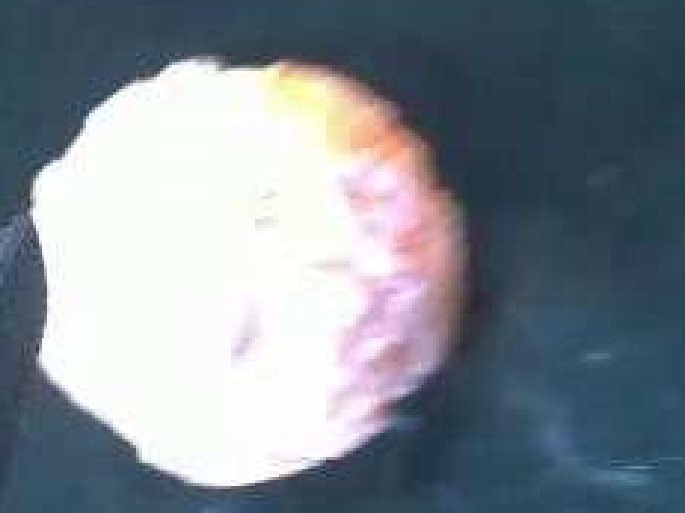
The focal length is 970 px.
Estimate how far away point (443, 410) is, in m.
0.20
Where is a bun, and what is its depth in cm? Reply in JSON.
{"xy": [247, 271], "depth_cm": 14.3}
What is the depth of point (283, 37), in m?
0.19
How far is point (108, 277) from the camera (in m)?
0.15
